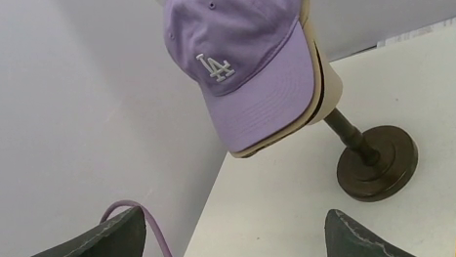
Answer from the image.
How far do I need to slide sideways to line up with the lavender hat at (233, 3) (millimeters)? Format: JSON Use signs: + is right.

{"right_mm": -13}

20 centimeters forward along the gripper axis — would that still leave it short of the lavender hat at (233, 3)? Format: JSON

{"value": true}

